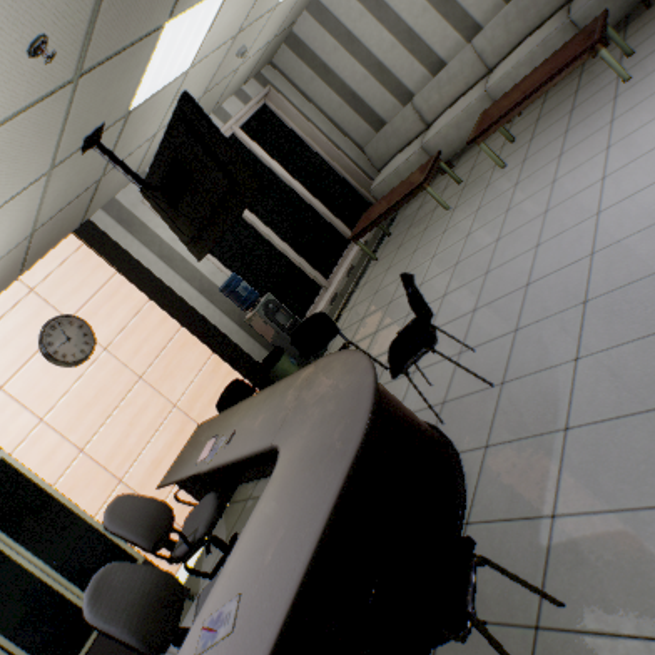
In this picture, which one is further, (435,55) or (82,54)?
(435,55)

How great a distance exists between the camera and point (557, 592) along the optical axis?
2359 millimetres

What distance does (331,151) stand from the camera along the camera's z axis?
9.23 m

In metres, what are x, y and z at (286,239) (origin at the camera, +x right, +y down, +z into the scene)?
(-0.66, -1.35, 8.09)

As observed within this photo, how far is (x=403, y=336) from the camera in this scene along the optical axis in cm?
400

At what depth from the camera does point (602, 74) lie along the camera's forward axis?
6.17m

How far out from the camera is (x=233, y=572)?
110 inches

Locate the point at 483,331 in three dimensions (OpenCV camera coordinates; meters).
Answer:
(1.15, 0.02, 4.26)

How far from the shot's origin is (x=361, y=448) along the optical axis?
2.71m

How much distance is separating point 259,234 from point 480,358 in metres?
4.61

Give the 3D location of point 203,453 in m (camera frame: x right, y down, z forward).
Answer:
(-1.18, 1.16, 4.89)

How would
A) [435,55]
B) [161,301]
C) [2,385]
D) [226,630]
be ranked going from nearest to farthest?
[226,630]
[2,385]
[161,301]
[435,55]

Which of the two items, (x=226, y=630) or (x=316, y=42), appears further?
(x=316, y=42)

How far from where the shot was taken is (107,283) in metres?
5.92

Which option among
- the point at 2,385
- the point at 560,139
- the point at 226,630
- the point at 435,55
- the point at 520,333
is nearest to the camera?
the point at 226,630

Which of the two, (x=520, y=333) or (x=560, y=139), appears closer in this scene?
(x=520, y=333)

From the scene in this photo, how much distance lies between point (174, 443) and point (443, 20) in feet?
22.5

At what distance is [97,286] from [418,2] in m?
6.00

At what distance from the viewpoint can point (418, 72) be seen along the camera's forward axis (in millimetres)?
8363

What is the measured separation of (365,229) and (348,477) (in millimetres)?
5542

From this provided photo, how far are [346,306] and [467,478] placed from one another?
14.8 feet

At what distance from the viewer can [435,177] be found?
28.9 ft

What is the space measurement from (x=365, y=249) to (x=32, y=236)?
4.71m
